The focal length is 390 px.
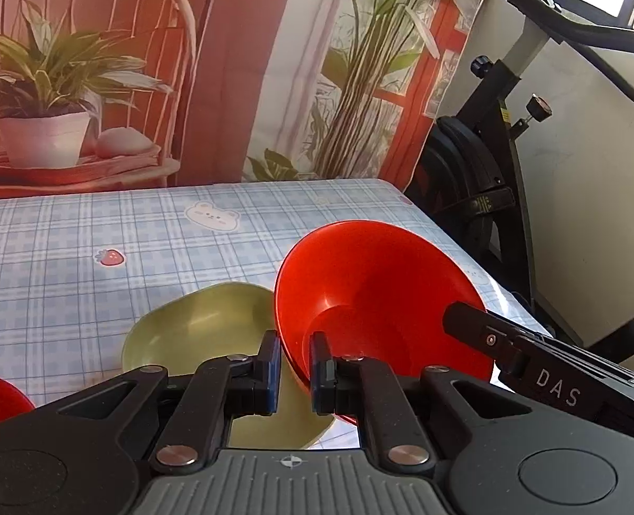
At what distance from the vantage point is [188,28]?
17.73 inches

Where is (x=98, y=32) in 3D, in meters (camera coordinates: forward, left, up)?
(0.392, 0.281, 0.293)

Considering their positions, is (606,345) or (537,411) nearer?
(537,411)

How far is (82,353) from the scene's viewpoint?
287 millimetres

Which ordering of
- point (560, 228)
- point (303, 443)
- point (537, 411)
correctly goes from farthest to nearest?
1. point (560, 228)
2. point (303, 443)
3. point (537, 411)

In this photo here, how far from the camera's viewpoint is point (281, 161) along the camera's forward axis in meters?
0.705

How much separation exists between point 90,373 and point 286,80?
20.18 inches

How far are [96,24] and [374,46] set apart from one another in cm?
44.5

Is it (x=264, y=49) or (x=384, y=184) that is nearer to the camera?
(x=264, y=49)

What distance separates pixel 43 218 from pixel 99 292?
0.479 feet

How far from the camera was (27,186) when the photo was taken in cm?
47.6

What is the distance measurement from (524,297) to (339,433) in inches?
24.55

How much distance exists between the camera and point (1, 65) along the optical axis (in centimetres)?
34.2

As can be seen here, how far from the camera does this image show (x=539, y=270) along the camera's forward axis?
997 mm

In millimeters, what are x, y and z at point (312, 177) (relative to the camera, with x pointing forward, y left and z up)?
(764, 9, 158)

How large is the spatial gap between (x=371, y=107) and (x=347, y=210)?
0.820 ft

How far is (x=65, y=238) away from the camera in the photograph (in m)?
0.373

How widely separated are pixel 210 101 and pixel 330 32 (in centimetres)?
22.2

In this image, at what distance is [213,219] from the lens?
0.471m

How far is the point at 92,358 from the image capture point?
11.33 inches

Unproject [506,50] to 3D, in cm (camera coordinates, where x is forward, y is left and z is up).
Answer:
(95.5, -57.6, 60.7)

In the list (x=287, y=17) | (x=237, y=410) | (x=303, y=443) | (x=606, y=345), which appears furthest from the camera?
(x=606, y=345)
